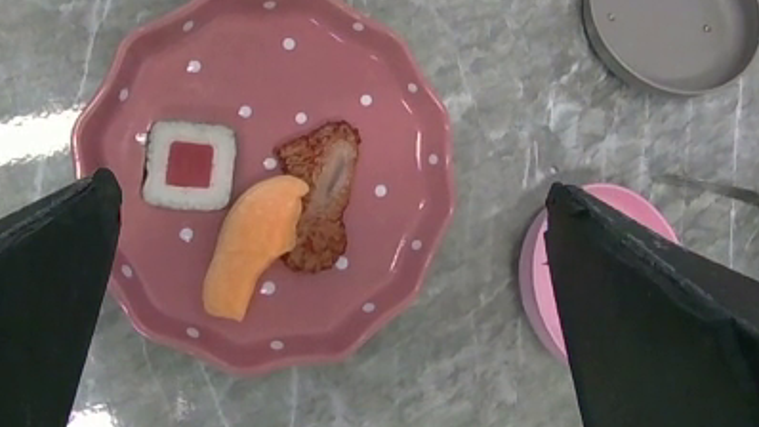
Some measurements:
### would 40 cm of forward travel leave the gripper short of the pink dotted plate at (271, 63)
no

### Where along the depth axis is the grey lid at (670, 8), counting from the camera in cm? Answer in a sentence.
The depth of the grey lid at (670, 8) is 48.1 cm.

### Would the gripper have to move left or right to meet the grey lid at (670, 8)? Answer in a sentence.
Horizontally, the grey lid at (670, 8) is offset from the gripper to the right.

### which way to nudge the arm for the pink dotted plate at (271, 63), left or right
Answer in a sentence.
In the photo, the pink dotted plate at (271, 63) is found to the left of the gripper.

